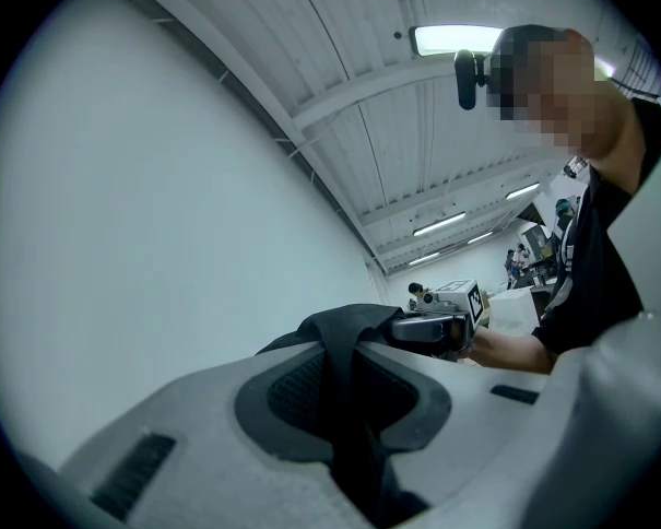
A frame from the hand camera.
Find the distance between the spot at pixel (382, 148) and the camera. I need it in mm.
1459 mm.
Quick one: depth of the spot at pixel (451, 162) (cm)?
173.1 cm.
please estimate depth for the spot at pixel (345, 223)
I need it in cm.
249.8 cm.
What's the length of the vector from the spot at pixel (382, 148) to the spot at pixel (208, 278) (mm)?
1872 mm.
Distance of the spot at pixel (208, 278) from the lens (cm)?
35.5 cm.
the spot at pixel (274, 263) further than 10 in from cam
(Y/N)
Y.
